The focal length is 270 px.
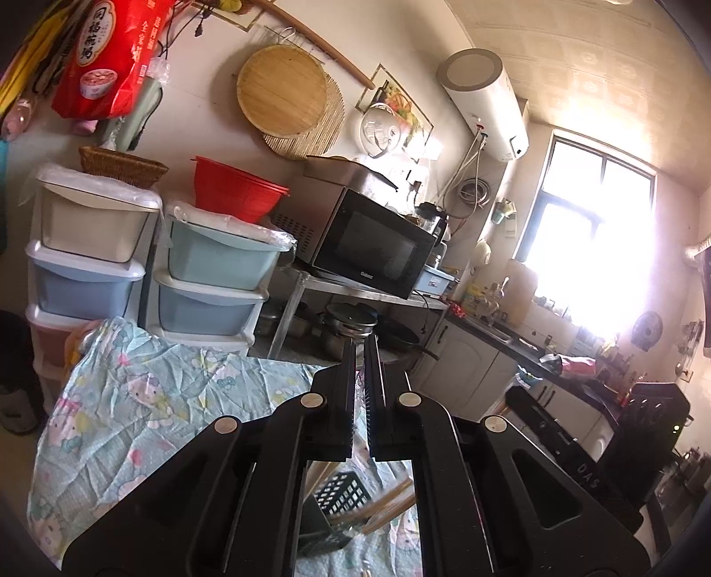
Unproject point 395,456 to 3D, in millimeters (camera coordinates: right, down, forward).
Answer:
(11, 48, 65)

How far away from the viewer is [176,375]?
17.06 inches

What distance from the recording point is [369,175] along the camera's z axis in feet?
2.618

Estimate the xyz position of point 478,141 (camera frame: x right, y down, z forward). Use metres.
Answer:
(0.816, -0.935, 1.502)

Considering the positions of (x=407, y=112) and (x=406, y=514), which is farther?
(x=407, y=112)

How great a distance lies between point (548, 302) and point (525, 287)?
0.755 feet

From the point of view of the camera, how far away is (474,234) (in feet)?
6.006

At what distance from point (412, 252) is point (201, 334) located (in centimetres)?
71.6

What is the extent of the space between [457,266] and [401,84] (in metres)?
1.268

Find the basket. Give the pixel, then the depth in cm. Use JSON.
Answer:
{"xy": [340, 491], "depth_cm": 27.6}

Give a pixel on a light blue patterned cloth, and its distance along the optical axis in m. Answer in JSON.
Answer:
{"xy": [147, 409], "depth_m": 0.321}

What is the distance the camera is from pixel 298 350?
1.062 metres

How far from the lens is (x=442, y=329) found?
5.431ft

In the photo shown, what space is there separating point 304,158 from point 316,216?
324mm

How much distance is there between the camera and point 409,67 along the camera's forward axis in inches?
43.31

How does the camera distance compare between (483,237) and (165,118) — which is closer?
(165,118)

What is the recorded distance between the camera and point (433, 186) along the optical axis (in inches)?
65.94

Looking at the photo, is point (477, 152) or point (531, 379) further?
point (477, 152)

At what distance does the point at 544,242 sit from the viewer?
1853 millimetres
